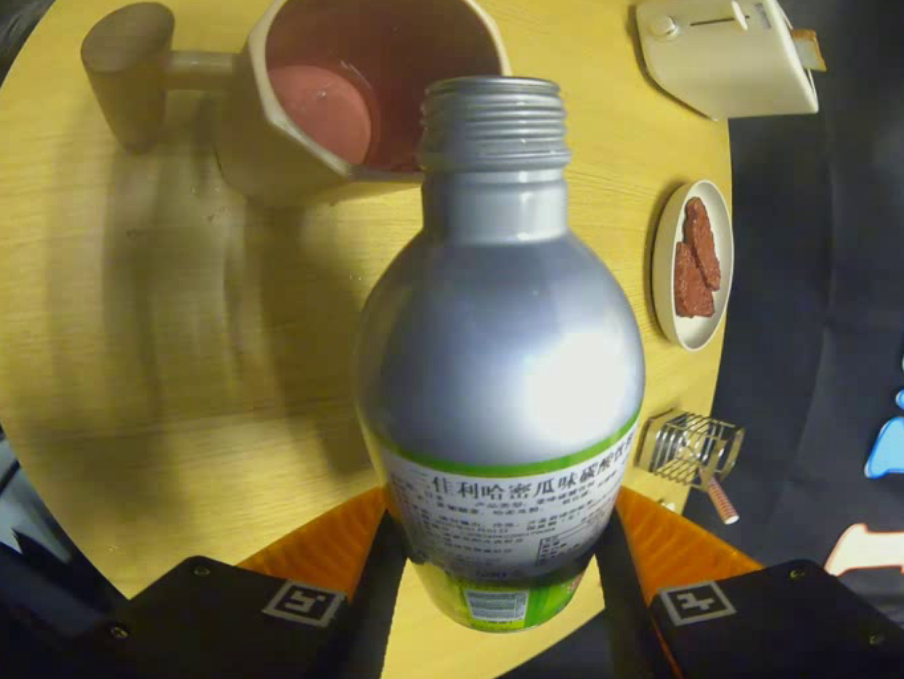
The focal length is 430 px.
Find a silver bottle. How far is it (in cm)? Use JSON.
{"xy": [497, 354], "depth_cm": 7.3}
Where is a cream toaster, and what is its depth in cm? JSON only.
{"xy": [729, 49], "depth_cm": 29.1}
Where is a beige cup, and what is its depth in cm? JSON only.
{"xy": [358, 82], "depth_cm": 20.7}
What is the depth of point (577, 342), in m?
0.077
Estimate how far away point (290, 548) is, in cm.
9.3
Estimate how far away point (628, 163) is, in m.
0.392
